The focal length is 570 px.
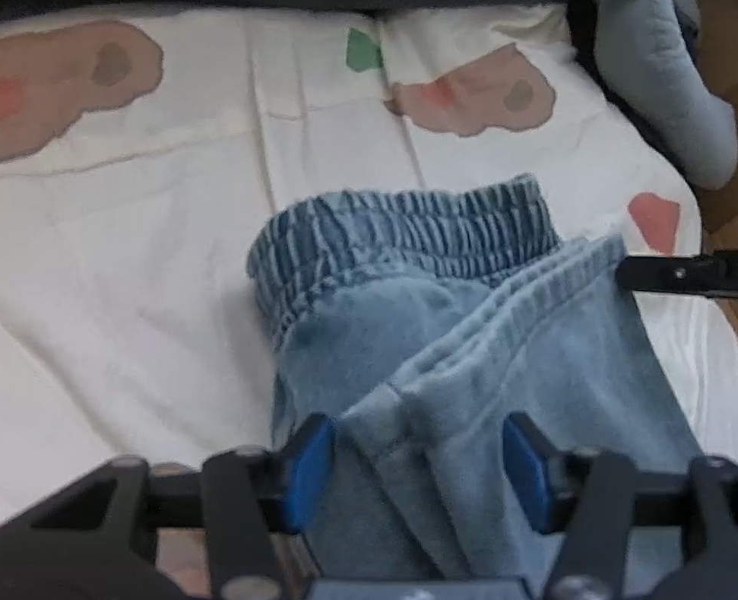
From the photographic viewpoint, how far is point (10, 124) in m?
0.235

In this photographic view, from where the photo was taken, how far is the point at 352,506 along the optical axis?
0.479ft

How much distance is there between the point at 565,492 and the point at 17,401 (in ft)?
0.616

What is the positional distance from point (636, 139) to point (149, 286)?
43.1 centimetres

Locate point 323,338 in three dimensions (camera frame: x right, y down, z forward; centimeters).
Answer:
(-1.5, 1.3, 18.6)

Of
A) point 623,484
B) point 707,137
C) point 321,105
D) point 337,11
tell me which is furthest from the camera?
point 707,137

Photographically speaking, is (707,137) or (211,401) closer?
(211,401)

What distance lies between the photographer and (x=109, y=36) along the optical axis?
0.296 meters

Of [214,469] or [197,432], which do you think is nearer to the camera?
[214,469]

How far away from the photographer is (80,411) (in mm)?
190

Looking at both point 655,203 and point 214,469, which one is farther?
point 655,203

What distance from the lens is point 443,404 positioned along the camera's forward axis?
0.135 m

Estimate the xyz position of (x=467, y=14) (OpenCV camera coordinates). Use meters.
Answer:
(0.081, -0.246, 0.433)

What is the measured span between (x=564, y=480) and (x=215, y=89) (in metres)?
0.301

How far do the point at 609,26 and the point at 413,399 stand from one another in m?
0.481

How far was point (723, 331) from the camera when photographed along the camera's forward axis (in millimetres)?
495

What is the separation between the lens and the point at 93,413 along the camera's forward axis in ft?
0.629

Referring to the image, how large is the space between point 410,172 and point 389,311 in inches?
7.34

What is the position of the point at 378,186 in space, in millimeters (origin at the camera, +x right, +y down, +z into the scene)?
(5, -67, 330)

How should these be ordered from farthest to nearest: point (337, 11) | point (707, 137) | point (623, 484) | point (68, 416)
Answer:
1. point (707, 137)
2. point (337, 11)
3. point (68, 416)
4. point (623, 484)

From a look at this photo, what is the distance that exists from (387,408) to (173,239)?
156 millimetres

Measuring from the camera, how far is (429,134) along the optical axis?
0.381 metres

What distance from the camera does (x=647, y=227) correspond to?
430 millimetres
